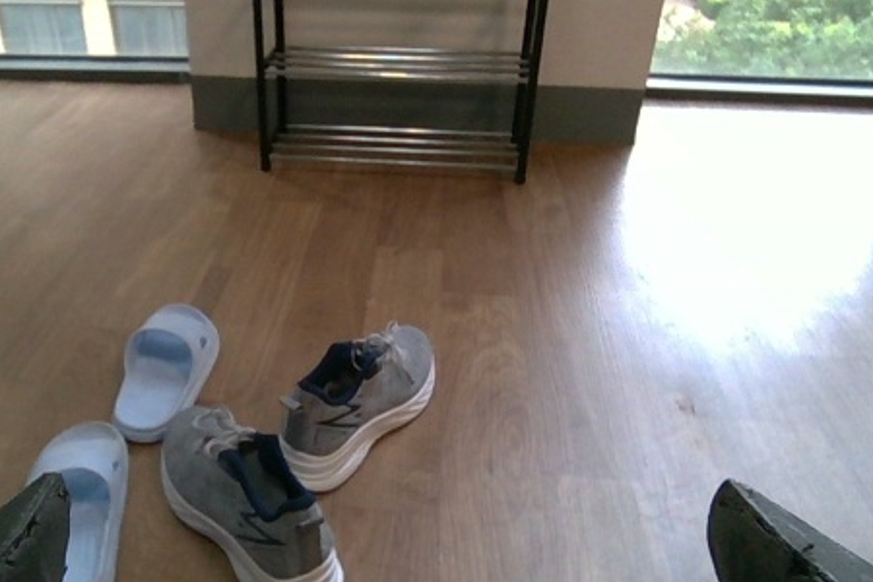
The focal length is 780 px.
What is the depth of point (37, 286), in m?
1.147
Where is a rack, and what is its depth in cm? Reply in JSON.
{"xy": [284, 61], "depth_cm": 157.0}
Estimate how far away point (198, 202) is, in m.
1.406
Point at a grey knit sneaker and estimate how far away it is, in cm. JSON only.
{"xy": [229, 484], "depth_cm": 70.5}
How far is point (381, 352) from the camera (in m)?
0.857
